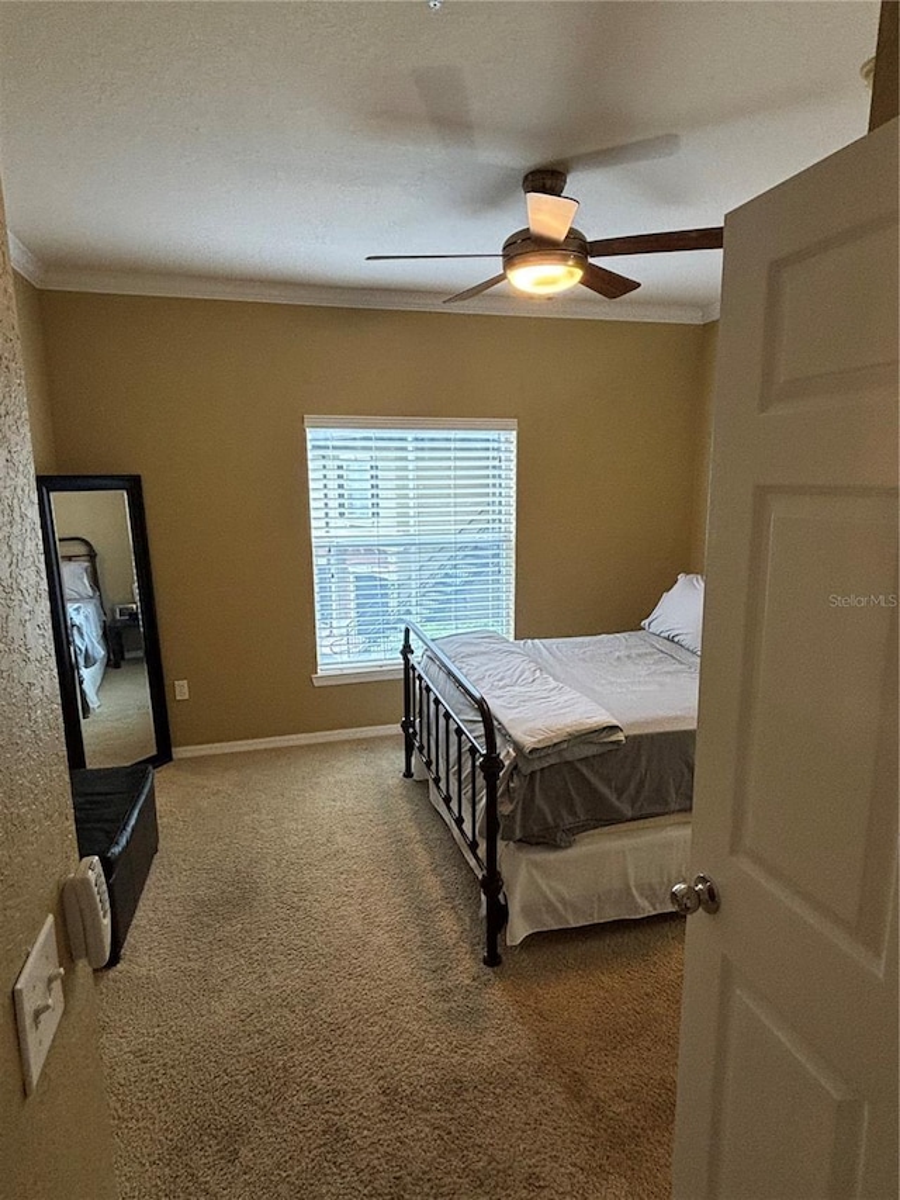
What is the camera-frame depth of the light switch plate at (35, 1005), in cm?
68.8
